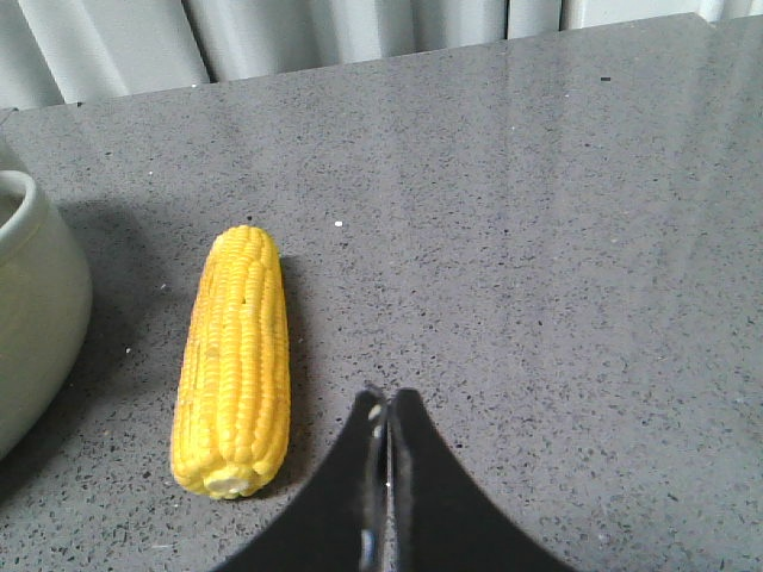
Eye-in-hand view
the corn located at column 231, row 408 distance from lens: 0.247 m
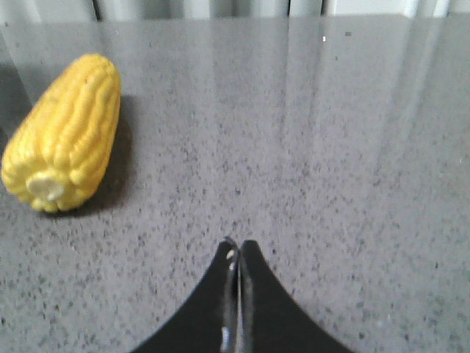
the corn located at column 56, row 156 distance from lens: 0.182 m
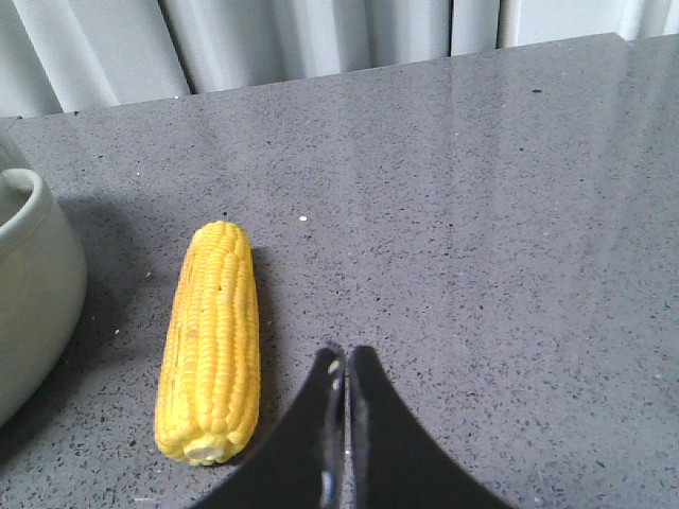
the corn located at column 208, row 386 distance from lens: 0.248 m
